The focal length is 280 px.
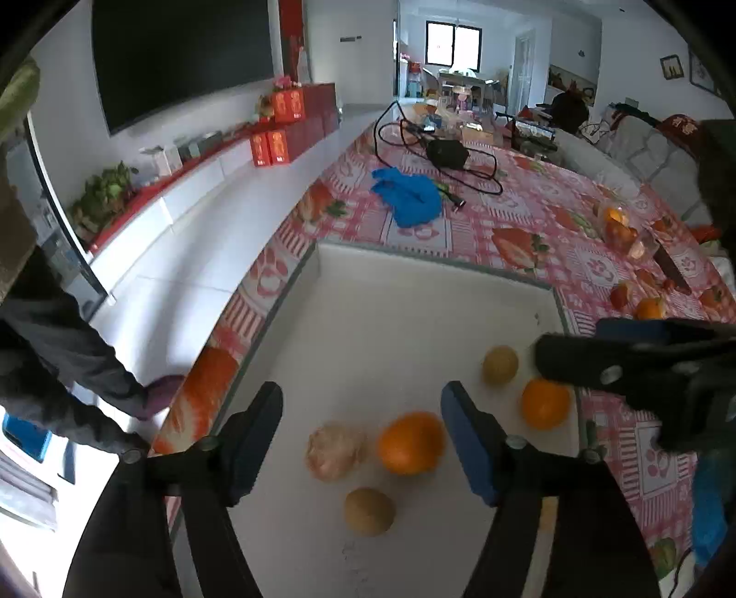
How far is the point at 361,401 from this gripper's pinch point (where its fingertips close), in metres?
0.046

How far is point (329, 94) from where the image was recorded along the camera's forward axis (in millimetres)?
2173

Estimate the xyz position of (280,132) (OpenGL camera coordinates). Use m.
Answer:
(-0.594, 1.339, -1.721)

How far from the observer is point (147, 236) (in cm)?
114.1

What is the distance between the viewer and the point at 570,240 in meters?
0.300

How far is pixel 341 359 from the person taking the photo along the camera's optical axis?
0.192m

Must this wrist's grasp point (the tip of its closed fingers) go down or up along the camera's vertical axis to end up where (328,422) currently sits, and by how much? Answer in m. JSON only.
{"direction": "down", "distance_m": 0.031}

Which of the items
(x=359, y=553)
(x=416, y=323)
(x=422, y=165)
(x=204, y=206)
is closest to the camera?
(x=359, y=553)

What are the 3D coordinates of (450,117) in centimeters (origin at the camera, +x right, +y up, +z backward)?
(33.1, 72.3, -82.0)

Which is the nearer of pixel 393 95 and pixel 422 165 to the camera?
pixel 422 165

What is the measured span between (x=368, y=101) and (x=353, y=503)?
4934mm

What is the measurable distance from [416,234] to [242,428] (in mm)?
267

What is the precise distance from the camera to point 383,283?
9.43 inches

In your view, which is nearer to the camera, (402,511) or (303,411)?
(402,511)

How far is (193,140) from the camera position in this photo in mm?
1422

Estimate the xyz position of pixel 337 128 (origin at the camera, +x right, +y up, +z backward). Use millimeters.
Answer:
(-254, 2016, -2598)

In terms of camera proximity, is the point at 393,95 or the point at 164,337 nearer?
the point at 164,337

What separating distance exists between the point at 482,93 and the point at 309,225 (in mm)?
5874

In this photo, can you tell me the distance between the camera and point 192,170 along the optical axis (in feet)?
4.294

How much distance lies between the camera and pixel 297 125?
6.052 ft

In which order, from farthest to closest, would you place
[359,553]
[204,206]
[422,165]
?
1. [204,206]
2. [422,165]
3. [359,553]

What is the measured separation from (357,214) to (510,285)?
0.641 ft

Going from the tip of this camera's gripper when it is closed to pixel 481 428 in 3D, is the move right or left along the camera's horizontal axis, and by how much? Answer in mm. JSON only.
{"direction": "right", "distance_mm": 39}

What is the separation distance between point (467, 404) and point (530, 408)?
85 mm

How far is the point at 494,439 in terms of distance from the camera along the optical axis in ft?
0.243

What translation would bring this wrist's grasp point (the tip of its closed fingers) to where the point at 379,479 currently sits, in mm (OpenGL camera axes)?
(11, -58, -9)

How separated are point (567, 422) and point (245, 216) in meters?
1.592
